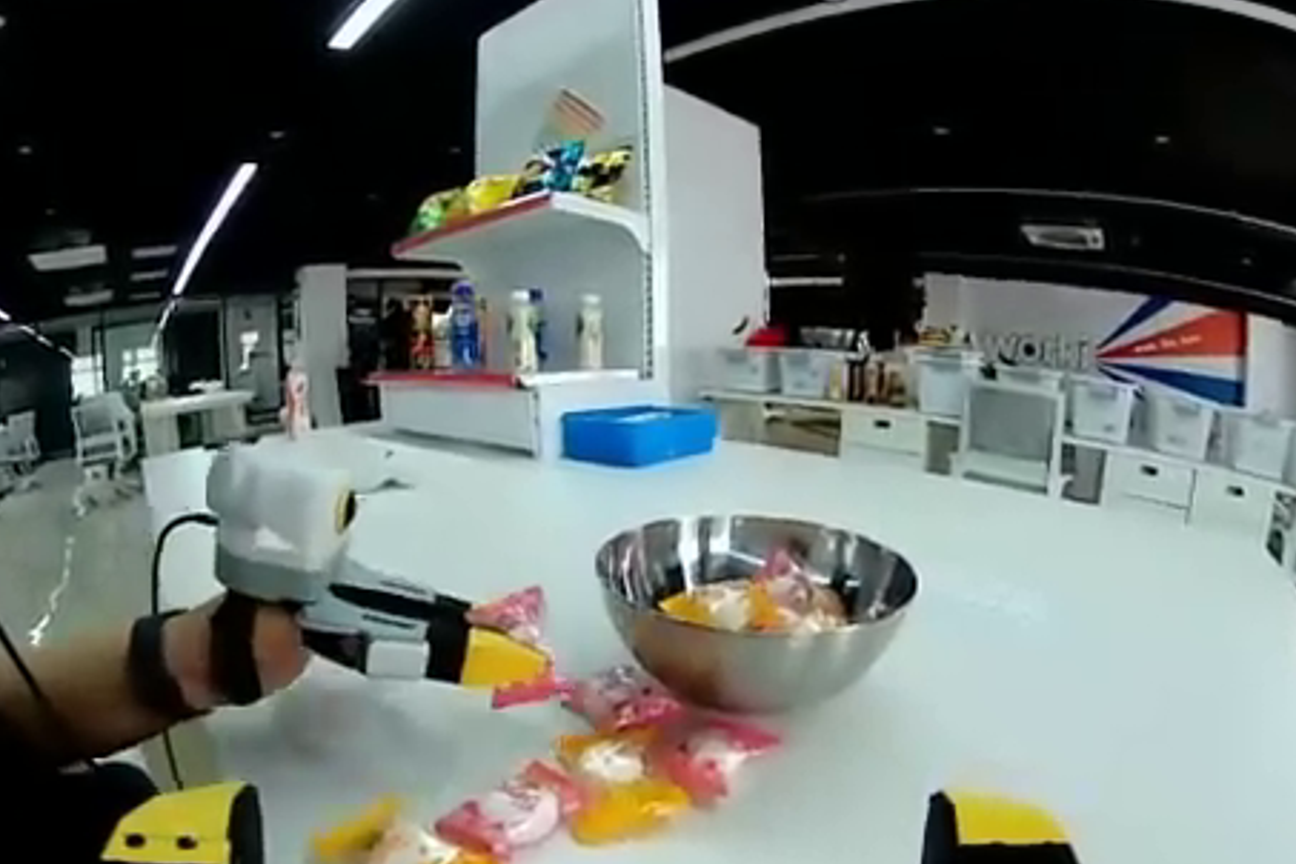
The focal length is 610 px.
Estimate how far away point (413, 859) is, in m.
0.215
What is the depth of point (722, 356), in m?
3.005
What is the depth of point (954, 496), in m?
0.861
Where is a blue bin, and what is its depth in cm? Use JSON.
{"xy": [639, 433], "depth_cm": 108.2}
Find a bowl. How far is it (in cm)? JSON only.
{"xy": [759, 639], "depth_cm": 27.0}
